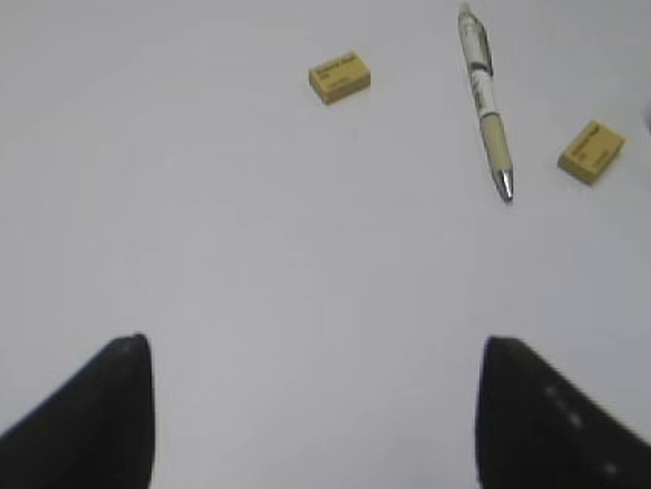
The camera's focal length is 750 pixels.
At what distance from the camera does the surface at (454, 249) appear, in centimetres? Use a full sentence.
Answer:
The estimated depth of the surface at (454, 249) from the camera is 39.2 cm.
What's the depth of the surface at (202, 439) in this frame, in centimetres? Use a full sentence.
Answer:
Looking through the camera, the surface at (202, 439) is about 33.9 cm away.
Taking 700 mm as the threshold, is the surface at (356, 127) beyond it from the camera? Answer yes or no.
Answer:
no
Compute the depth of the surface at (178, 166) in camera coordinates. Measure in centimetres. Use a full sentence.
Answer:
From where the picture was taken, the surface at (178, 166) is about 41.4 cm away.
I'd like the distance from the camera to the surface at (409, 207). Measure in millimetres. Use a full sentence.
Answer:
The surface at (409, 207) sits 404 mm from the camera.
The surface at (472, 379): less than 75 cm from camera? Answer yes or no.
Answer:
yes
